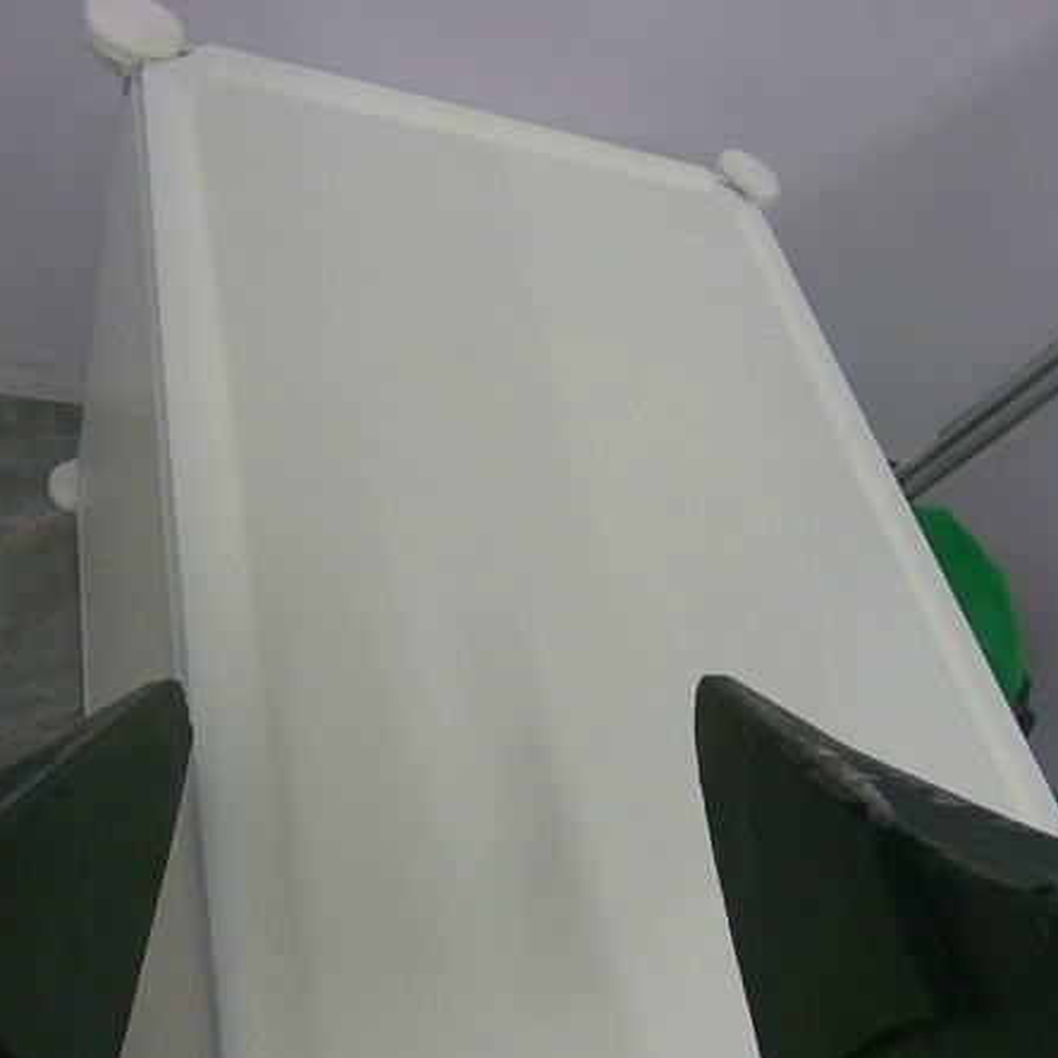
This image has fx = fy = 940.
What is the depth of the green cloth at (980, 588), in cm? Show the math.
Physical size ≈ 15.5 cm
Opposite edges: (942, 510), (1023, 675)
Size in pixels = √((1023 - 942)² + (675 - 510)²) = 184 px
Distance from the camera = focal length · physical size / size in pixels = 940 · 15.5 / 184 = 79.2 cm
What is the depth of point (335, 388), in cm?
30.0
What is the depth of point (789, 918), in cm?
10.3
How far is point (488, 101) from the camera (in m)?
0.492
